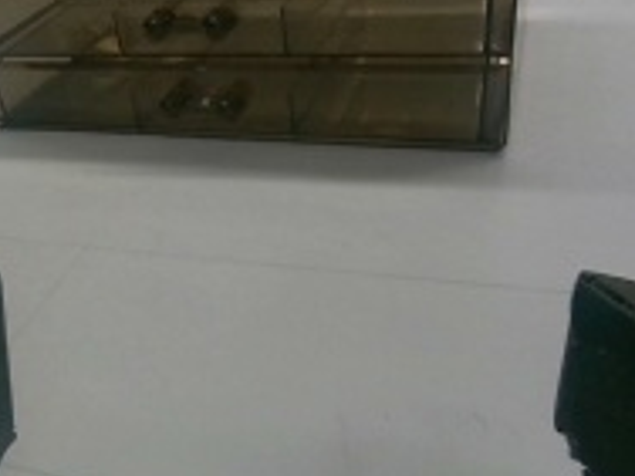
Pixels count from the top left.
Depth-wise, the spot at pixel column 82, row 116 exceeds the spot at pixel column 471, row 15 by 0.066 metres.
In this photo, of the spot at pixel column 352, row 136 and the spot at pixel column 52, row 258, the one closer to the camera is the spot at pixel column 52, row 258.
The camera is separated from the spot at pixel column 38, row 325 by 0.227 metres.
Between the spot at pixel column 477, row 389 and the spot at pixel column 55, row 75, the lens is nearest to the spot at pixel column 477, row 389.
